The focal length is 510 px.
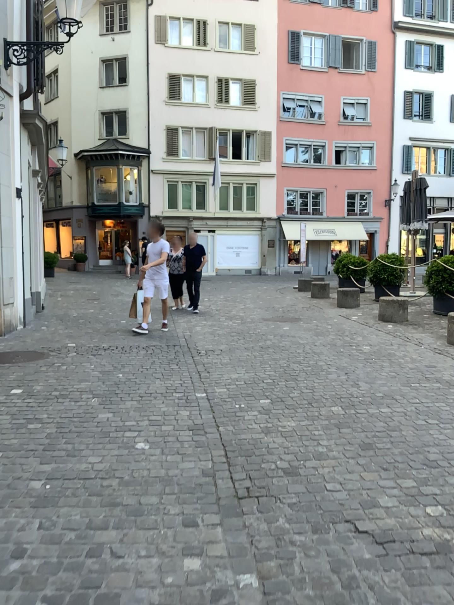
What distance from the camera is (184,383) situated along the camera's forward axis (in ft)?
15.4

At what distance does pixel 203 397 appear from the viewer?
431 centimetres

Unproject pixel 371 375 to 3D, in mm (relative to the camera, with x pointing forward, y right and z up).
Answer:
(4910, 1411, -777)

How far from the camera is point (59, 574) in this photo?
1.98m

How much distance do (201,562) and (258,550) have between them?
253 millimetres

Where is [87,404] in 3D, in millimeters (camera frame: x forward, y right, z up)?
(4047, -1110, -868)

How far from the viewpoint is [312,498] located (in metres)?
2.59

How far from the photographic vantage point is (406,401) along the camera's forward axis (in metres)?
4.12

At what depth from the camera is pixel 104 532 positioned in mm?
2277

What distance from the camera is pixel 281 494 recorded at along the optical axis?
2645mm

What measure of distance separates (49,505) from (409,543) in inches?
66.6

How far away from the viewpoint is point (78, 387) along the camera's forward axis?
447cm

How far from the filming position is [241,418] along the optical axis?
3.79 metres

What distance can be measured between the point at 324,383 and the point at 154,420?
5.70 ft

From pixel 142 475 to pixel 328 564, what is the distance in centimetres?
120

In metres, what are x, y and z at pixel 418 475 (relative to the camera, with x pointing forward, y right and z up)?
(2.81, 1.07, -1.00)

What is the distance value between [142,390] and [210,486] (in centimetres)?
186
